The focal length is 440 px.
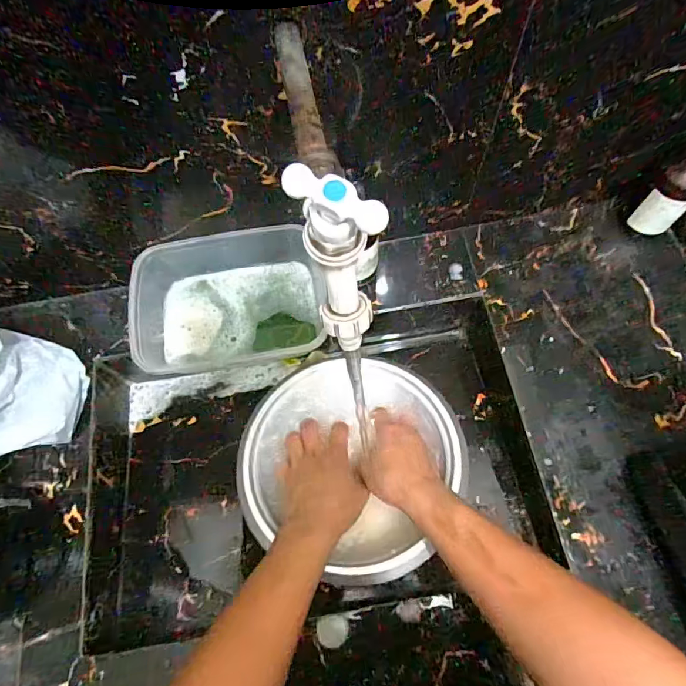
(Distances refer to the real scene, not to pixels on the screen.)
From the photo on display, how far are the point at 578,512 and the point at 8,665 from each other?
2.104ft

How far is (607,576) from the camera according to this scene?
1.549ft

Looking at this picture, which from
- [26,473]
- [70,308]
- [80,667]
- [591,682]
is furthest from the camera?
[70,308]

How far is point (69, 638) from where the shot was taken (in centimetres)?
48.4

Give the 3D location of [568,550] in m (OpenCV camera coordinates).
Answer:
(0.247, 0.227, 0.485)

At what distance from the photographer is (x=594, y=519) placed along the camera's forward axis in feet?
1.623

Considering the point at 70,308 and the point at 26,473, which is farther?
the point at 70,308

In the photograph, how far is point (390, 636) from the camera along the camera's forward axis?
1.542ft

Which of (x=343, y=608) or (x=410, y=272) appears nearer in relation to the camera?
(x=343, y=608)

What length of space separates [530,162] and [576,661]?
488 mm

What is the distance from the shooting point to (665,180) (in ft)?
1.785

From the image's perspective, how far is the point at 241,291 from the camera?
60.4 cm

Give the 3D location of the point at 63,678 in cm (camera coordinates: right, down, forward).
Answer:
(-29.6, 35.6, 46.9)

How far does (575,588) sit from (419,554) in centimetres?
17.4

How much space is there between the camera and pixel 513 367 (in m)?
0.560

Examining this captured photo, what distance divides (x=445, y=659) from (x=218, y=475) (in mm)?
365

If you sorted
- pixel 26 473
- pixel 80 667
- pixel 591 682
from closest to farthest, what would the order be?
pixel 591 682, pixel 80 667, pixel 26 473

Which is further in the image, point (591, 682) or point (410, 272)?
point (410, 272)

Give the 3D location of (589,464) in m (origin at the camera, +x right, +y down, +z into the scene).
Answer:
(0.286, 0.141, 0.513)

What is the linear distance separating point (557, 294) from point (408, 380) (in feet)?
0.777

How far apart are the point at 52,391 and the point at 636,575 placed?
704mm

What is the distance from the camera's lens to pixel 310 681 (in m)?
0.442

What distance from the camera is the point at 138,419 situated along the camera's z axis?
0.681m
